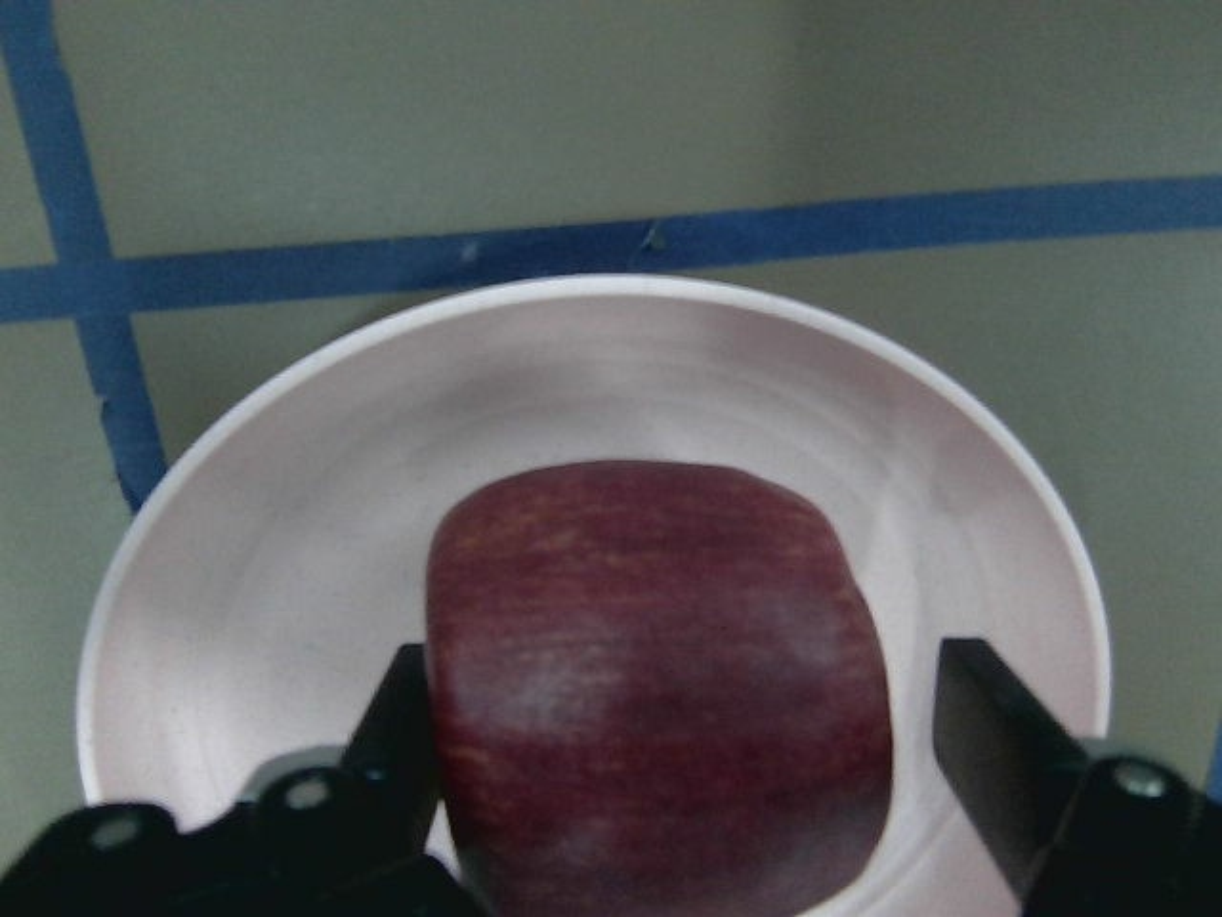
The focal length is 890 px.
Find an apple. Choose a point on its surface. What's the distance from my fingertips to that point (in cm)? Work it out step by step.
Where the fingertips would meet: pixel (690, 672), depth ≈ 15.9 cm
Apple: pixel (659, 677), depth ≈ 11.7 cm
Forward = object depth - fingertip depth = 11.7 - 15.9 = -4.2 cm
Right of the fingertips ≈ -0.7 cm
Down from the fingertips ≈ -1.0 cm
Total distance = √(forward² + right² + down²) = √((-4.2)² + (-0.7)² + (-1.0)²) = 4.4 cm
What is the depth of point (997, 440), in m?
0.156
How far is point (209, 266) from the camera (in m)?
0.162
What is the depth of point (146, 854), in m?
0.096
